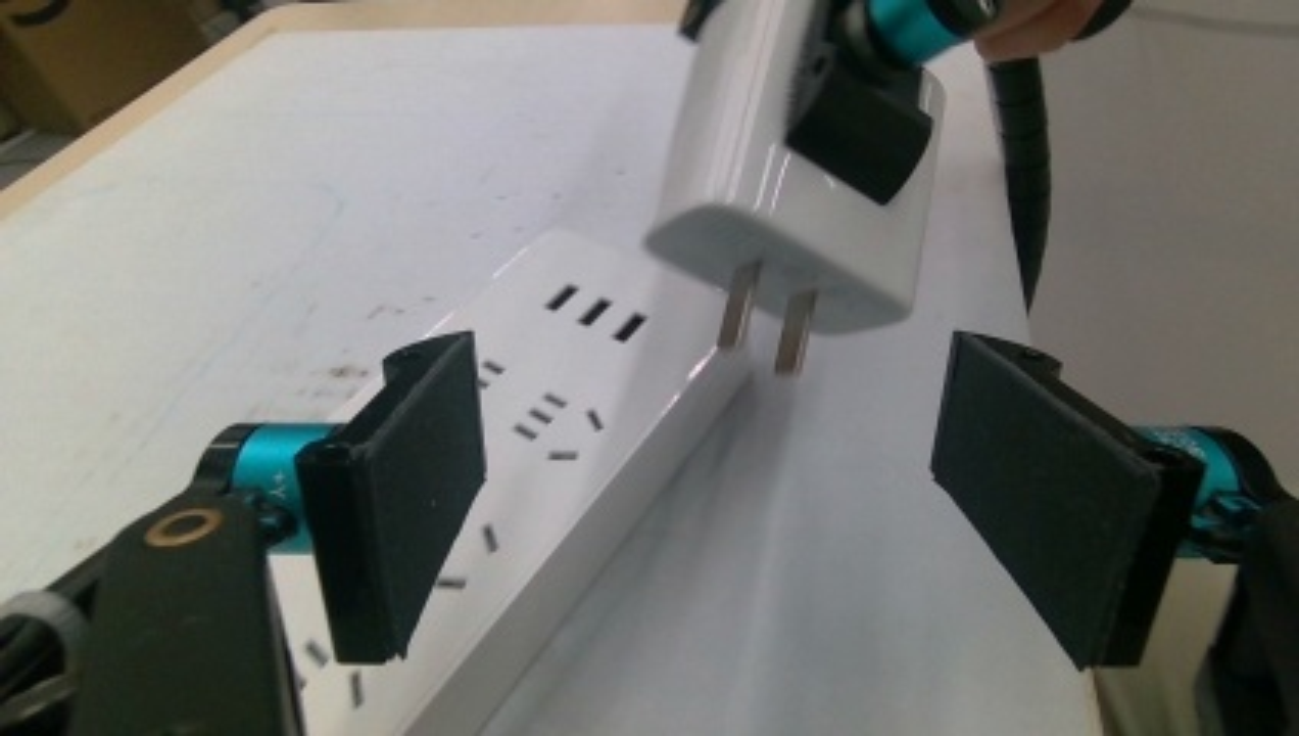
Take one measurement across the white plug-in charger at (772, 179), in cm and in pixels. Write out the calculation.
Real size ≈ 5.0 cm
Opposite edges: (672, 154), (924, 218)
Size in pixels = sqrt((924 - 672)^2 + (218 - 154)^2) = 260 px
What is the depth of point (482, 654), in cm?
15.1
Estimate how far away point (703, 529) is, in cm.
19.2
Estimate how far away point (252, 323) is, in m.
0.28
